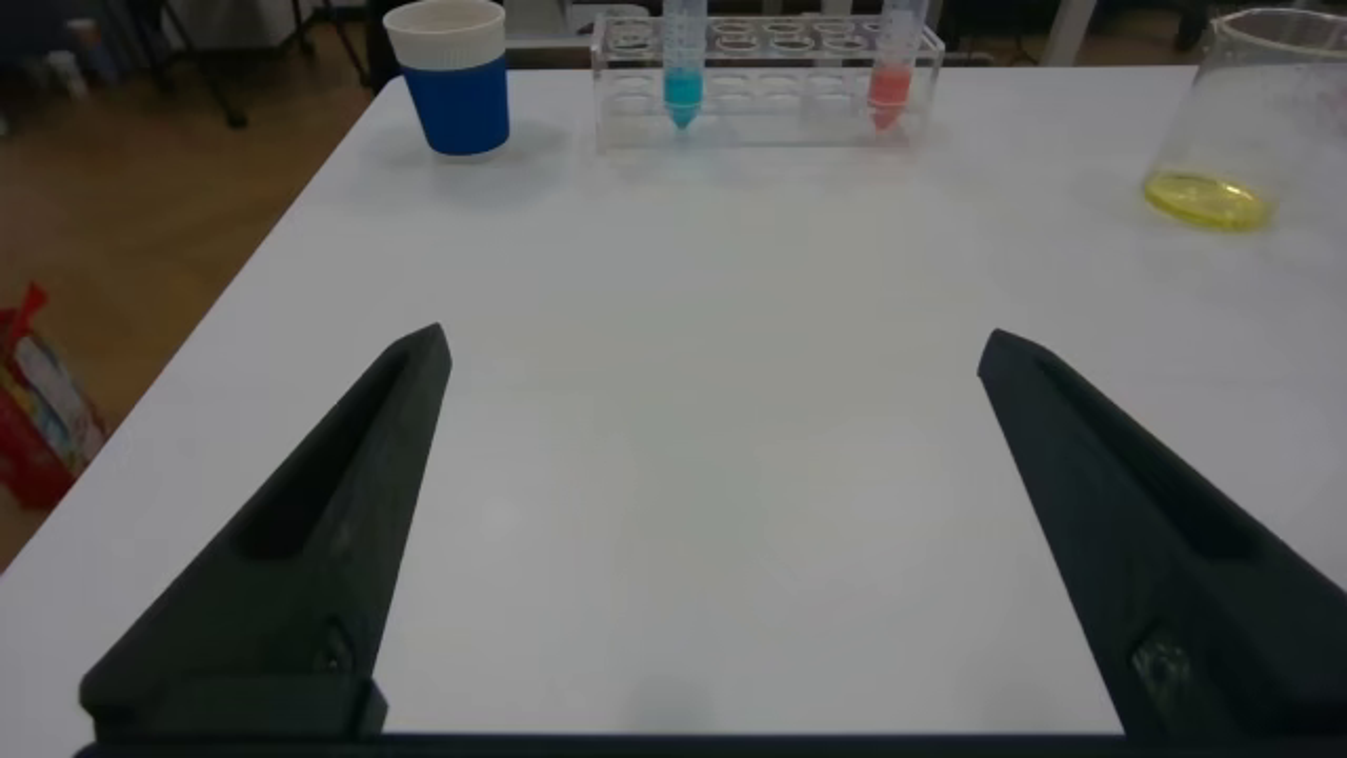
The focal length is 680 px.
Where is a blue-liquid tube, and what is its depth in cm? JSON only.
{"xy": [685, 85], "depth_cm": 47.1}
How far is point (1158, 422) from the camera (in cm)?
30.4
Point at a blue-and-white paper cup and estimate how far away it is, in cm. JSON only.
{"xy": [474, 114], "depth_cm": 45.7}
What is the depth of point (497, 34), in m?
0.436
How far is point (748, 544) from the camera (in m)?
0.258
